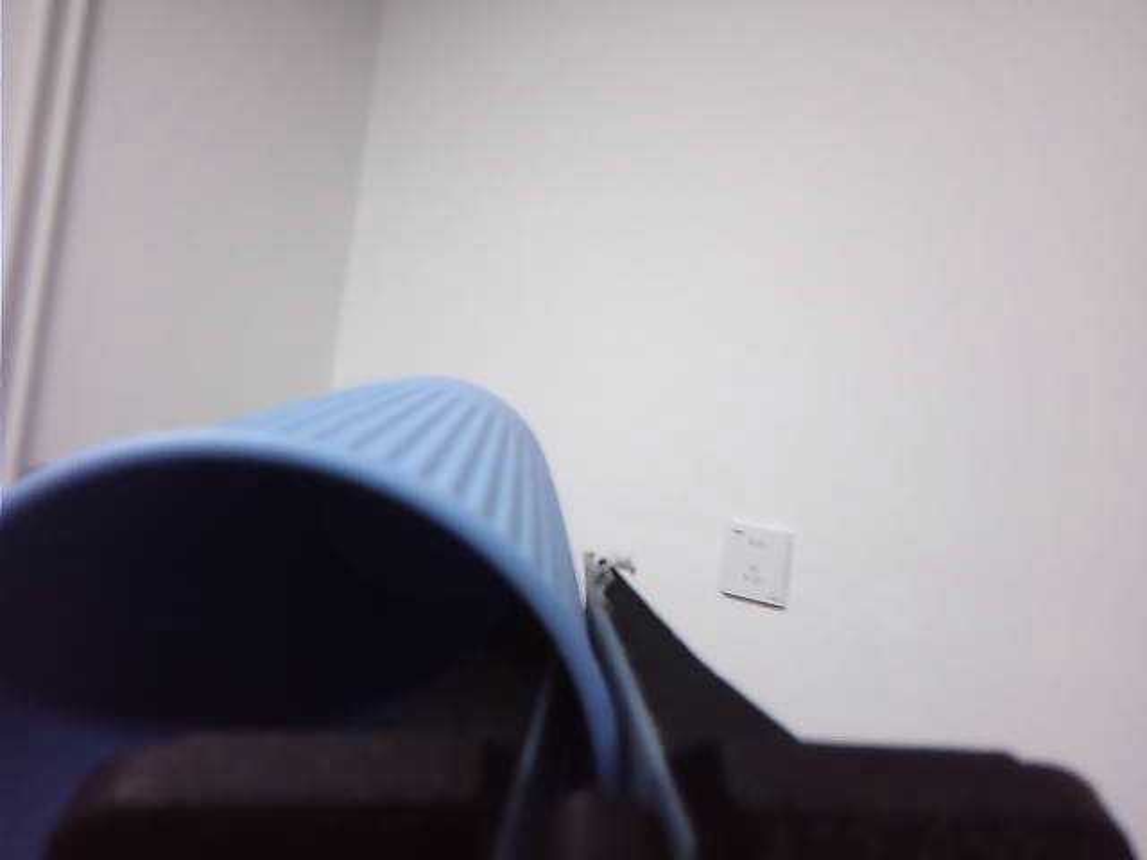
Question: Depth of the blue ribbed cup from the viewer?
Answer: Approximately 87 millimeters.

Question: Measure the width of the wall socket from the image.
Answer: Approximately 86 millimeters.

